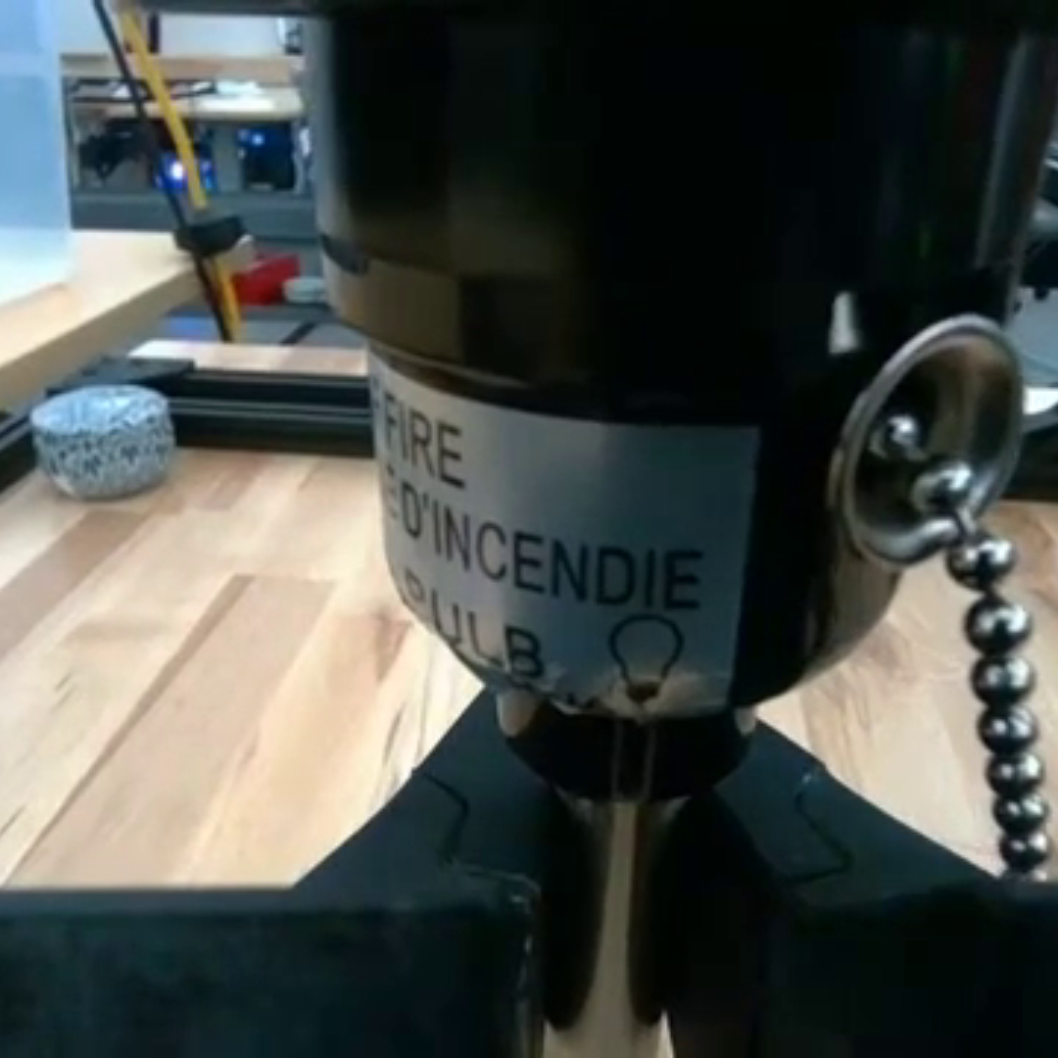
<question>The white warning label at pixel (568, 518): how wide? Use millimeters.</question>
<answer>~26 mm</answer>
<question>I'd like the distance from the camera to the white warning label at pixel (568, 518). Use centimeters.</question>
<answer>~6.1 cm</answer>
